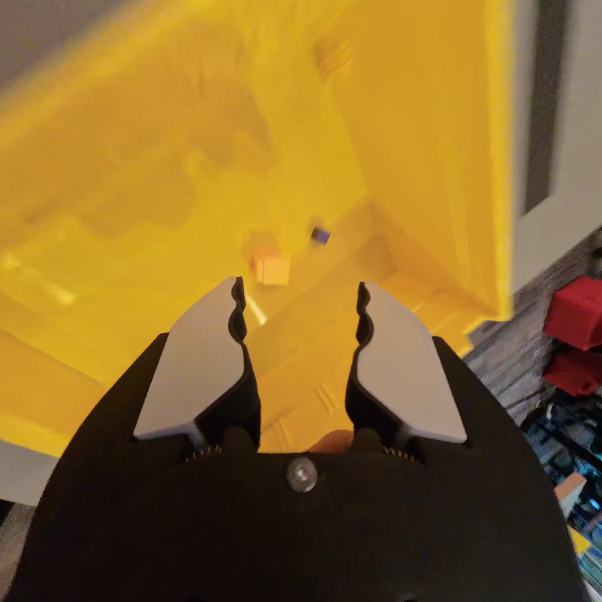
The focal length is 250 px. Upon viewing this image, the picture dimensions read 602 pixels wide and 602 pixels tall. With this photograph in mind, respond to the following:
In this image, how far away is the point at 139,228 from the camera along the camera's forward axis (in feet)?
0.53

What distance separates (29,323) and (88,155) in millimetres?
133

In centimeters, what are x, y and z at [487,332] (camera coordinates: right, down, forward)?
(129.4, 21.8, 175.0)

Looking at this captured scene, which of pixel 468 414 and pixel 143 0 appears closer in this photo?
pixel 468 414

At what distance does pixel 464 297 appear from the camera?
19.9 cm

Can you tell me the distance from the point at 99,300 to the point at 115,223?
2.16 inches

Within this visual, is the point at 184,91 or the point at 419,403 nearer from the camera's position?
the point at 419,403

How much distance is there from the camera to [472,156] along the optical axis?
0.401 ft

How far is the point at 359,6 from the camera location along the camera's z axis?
0.12 metres

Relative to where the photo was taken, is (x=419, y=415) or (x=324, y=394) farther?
(x=324, y=394)

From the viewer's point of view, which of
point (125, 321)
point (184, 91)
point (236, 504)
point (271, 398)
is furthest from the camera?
point (271, 398)

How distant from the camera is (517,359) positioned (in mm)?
2117

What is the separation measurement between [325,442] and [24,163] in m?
0.14

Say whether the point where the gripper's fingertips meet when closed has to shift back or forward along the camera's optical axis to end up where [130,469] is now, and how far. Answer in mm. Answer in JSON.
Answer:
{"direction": "back", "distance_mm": 91}

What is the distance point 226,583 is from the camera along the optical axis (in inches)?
1.47

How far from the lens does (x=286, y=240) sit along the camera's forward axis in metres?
0.20

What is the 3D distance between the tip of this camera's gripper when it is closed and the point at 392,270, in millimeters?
144

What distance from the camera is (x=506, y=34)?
0.09 m

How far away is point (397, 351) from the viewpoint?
83 mm

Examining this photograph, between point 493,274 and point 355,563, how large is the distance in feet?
0.58

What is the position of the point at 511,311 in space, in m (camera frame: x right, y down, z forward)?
(1.465, 0.075, 1.755)

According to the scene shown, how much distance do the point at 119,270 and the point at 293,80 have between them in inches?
6.51

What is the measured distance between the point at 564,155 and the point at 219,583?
43.7cm

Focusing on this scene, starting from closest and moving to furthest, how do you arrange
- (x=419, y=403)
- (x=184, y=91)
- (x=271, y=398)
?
1. (x=419, y=403)
2. (x=184, y=91)
3. (x=271, y=398)

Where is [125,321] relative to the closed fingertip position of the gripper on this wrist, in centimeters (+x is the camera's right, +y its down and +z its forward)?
(-12.8, 2.5, 4.0)

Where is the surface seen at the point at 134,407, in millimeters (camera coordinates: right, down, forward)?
(-43, 27, 64)

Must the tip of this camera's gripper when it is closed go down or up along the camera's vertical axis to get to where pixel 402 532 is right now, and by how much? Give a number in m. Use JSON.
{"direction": "down", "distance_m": 0.049}
